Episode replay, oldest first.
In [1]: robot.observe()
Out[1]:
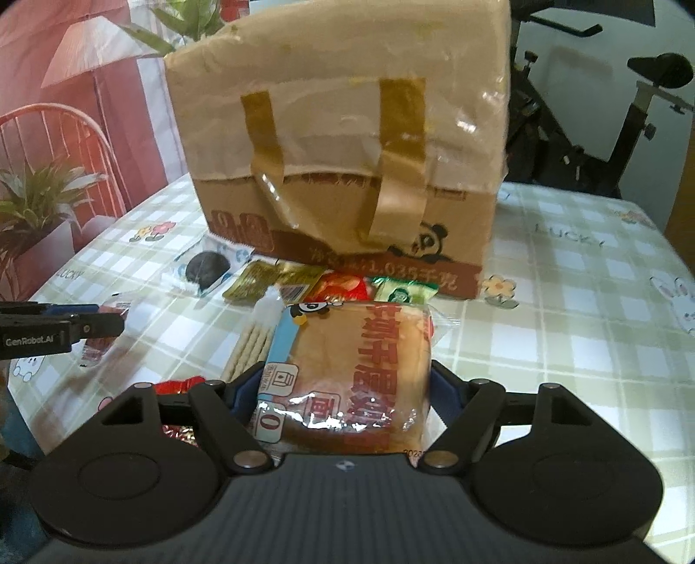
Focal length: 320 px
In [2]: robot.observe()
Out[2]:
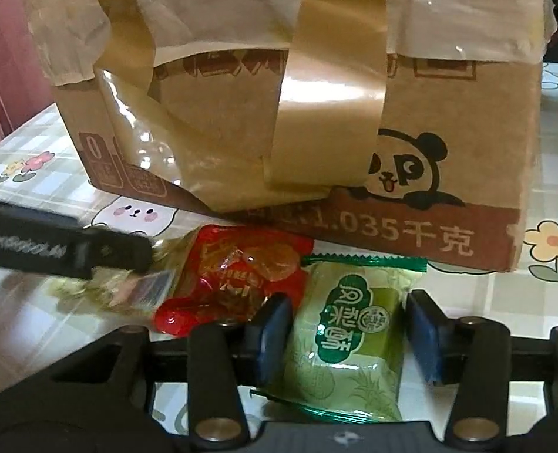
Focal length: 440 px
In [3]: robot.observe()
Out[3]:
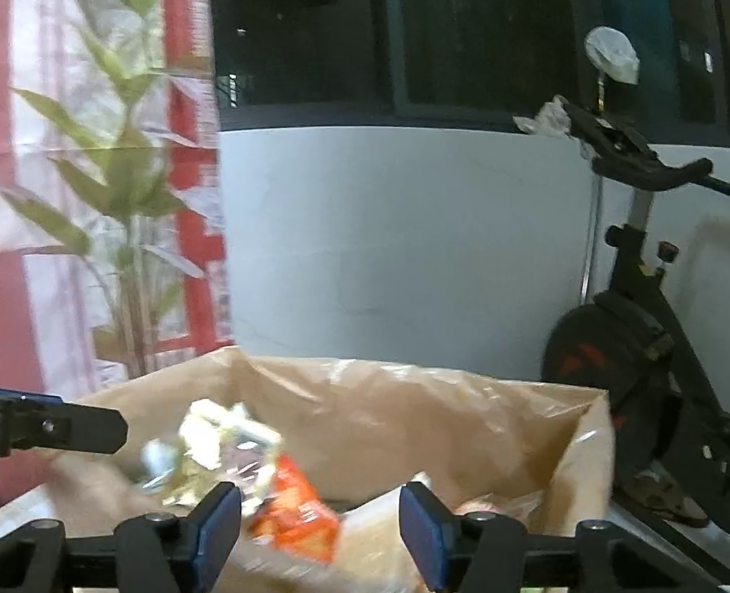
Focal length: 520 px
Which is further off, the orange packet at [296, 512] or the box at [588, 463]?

The orange packet.

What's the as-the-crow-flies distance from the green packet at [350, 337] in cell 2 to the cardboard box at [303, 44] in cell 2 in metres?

Approx. 0.085 m.

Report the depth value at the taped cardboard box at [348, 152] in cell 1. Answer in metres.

Approx. 0.203 m.

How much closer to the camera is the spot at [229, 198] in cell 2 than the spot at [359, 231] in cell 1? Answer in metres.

0.106 m.

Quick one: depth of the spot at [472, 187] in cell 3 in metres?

Approx. 1.394 m.

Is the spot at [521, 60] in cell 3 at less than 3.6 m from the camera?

Yes.

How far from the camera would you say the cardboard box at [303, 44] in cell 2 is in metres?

Approx. 0.115 m.

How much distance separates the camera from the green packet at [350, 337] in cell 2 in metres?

Approx. 0.124 m.

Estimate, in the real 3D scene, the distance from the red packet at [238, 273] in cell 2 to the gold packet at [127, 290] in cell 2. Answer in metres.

Approx. 0.069 m.

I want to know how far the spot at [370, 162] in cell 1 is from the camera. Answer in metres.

Approx. 0.201 m.

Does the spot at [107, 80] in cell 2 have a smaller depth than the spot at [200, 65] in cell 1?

Yes.

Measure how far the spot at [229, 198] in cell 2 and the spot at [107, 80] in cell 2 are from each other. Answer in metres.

Approx. 0.070 m.

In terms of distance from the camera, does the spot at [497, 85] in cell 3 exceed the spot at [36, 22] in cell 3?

Yes.

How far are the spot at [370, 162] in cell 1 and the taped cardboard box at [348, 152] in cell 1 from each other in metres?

Approx. 0.017 m.

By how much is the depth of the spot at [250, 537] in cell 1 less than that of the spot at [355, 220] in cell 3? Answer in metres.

1.247 m.

